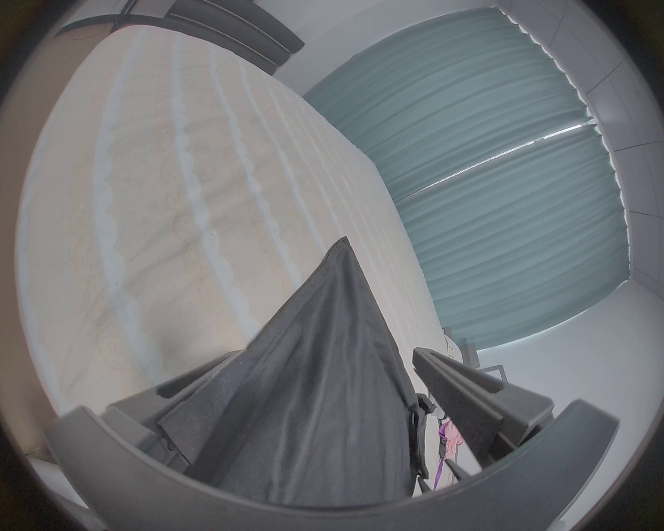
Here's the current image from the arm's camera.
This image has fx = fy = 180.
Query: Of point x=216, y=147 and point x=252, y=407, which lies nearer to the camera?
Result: Point x=252, y=407.
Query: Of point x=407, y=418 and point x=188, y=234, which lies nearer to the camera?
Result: Point x=188, y=234.
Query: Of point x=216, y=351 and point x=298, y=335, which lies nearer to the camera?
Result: Point x=216, y=351.
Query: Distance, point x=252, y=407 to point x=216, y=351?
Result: 1.9 inches.
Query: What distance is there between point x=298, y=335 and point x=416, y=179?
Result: 64.2 inches.
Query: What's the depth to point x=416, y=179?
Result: 53.5 inches.
